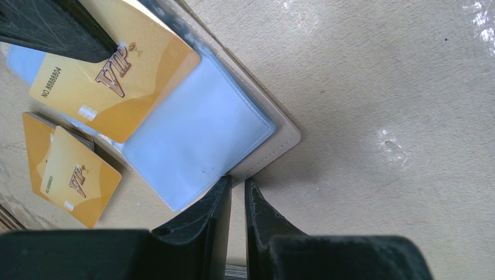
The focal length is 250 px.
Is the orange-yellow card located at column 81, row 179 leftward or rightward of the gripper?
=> Left, as far as I can tell.
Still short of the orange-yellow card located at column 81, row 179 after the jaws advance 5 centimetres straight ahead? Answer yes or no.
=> No
